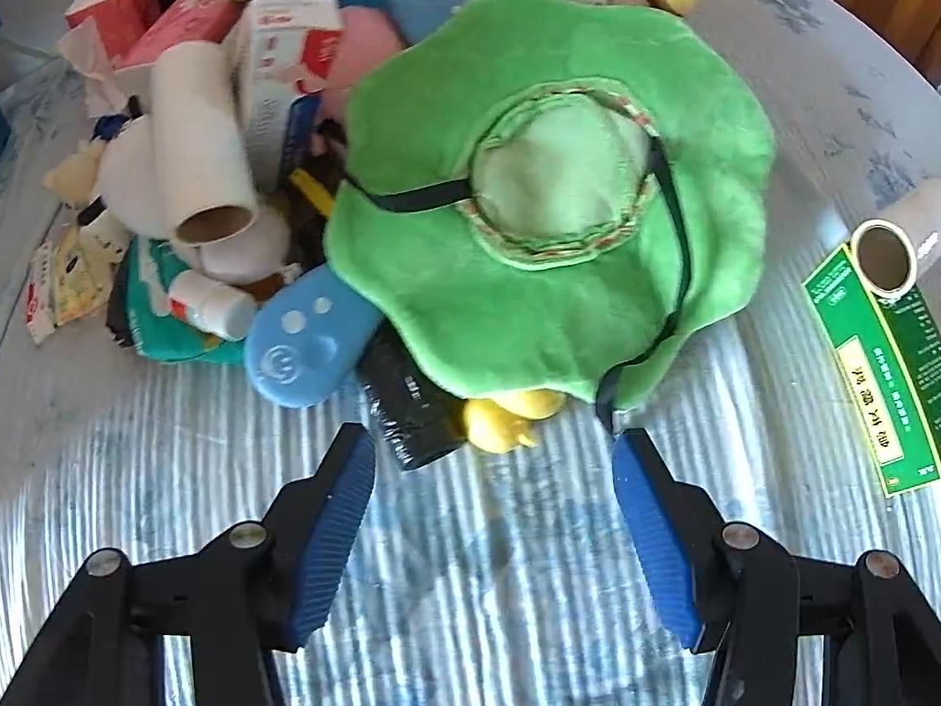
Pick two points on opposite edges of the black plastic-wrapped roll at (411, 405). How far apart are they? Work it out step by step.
Actual size: about 6.5 cm
Edges: (369, 343), (445, 455)
Apparent size = sqrt((445 - 369)^2 + (455 - 343)^2) = 135 px
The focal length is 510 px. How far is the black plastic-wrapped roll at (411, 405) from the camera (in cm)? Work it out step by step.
Distance from the camera = focal length * actual size / apparent size = 510 * 6.5 / 135 = 24.6 cm
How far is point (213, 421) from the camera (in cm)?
25.6
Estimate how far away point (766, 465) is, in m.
0.245
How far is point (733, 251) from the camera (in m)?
0.225
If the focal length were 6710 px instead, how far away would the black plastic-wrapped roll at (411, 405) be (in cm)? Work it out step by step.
Distance from the camera = focal length * actual size / apparent size = 6710 * 6.5 / 135 = 323.1 cm
